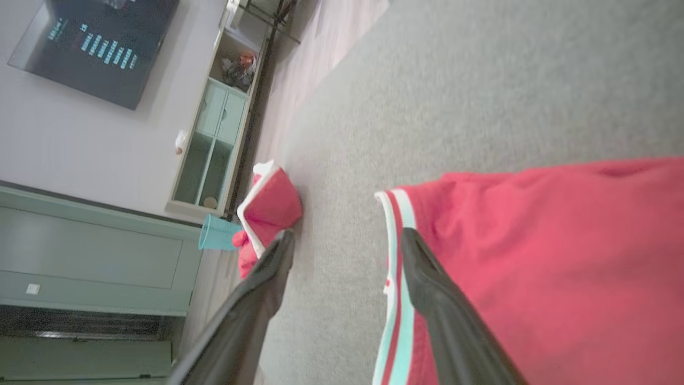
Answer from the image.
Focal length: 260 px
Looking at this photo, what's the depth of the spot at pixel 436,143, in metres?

roughly 0.189 metres

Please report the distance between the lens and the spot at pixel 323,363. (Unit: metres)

roughly 0.264 metres

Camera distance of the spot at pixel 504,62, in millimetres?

roughly 159 millimetres

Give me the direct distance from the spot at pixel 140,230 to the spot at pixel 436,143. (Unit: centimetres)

roughly 303.8 centimetres

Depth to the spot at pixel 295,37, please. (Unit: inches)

roughly 83.1 inches

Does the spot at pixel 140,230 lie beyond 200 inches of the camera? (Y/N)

N

